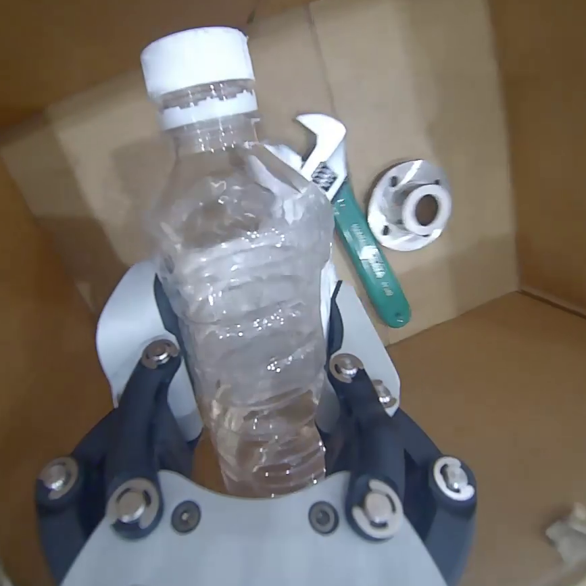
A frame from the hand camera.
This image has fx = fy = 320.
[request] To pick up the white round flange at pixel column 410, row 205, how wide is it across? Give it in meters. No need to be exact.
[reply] 0.05 m
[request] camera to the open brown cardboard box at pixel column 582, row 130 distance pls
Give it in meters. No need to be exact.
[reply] 0.16 m
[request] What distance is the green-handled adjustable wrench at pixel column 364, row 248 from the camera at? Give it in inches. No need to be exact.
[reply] 8 in
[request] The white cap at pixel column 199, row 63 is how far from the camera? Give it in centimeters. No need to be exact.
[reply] 8 cm
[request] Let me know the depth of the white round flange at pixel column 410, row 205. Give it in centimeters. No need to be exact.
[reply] 19 cm
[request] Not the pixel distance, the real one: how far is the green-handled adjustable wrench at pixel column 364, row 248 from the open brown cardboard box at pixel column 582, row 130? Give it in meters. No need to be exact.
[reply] 0.13 m
